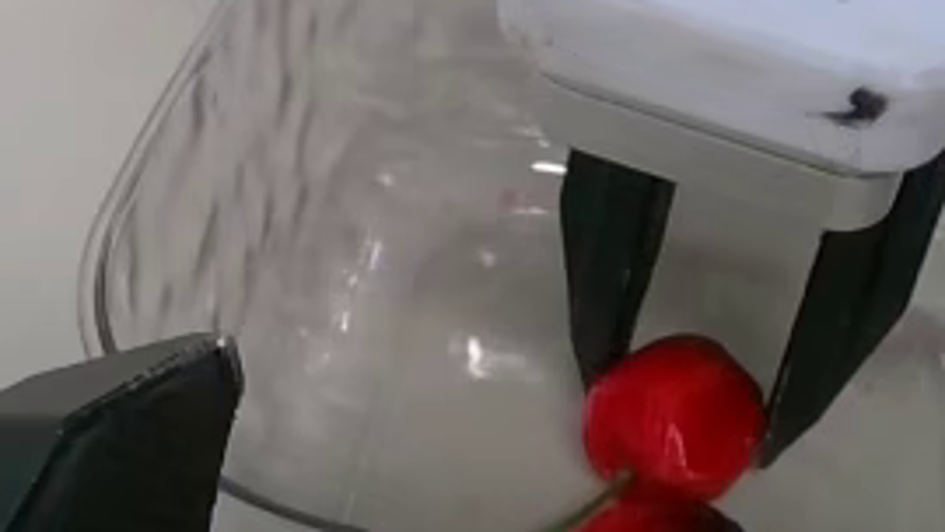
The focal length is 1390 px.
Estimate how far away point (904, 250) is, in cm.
21.1
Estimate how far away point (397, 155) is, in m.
0.281
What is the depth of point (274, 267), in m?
0.257
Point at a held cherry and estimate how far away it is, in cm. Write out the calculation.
Location: (673, 407)
Opposite edges: (590, 394), (761, 432)
Size in pixels = sqrt((761 - 590)^2 + (432 - 394)^2) = 175 px
True size ≈ 2.8 cm
Depth = focal length * true size / size in pixels = 1390 * 2.8 / 175 = 22.2 cm
